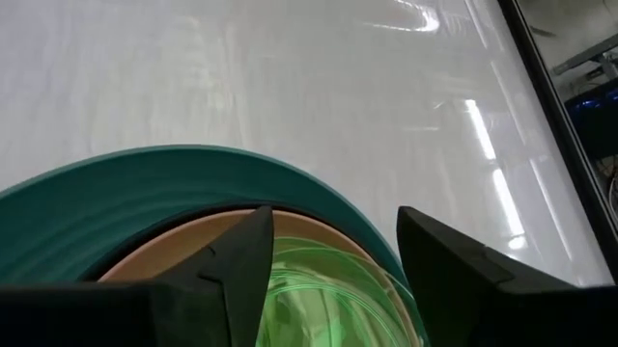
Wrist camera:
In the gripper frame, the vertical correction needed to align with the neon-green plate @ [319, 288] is three inches down.
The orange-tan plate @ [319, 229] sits seven inches from the camera.
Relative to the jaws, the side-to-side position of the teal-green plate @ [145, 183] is four inches left.
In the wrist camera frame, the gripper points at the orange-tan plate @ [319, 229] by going down.
